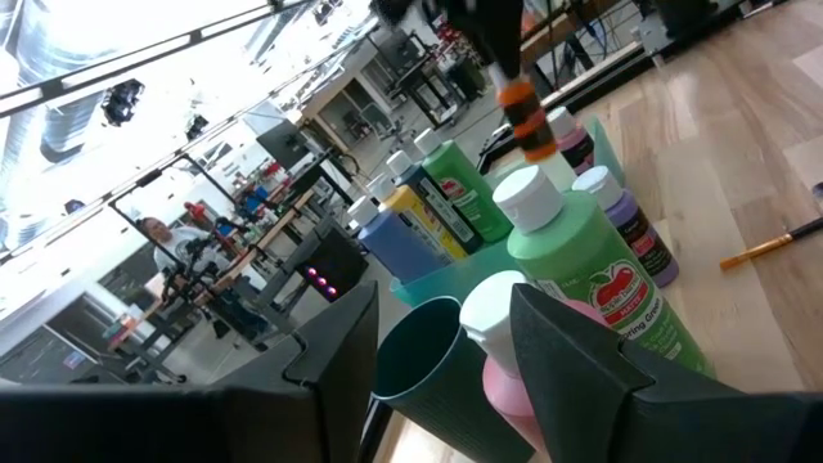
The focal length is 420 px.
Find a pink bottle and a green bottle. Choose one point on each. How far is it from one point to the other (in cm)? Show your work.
Pink bottle: pixel (484, 313), depth ~ 13.2 cm
Green bottle: pixel (446, 165), depth ~ 49.8 cm
Difference in the image plane ~ 11.0 cm
Depth difference = 49.8 - 13.2 = 36.6 cm
Straight-line distance = sqrt(difference in the image plane**2 + depth difference**2) = sqrt(11.0**2 + 36.6**2) = 38.2 cm
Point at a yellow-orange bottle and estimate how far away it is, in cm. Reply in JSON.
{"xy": [399, 198], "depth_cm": 47.9}
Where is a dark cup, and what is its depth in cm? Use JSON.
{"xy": [444, 385], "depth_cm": 23.3}
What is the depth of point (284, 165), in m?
3.439
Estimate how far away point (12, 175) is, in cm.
315.4
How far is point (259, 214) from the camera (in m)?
3.243
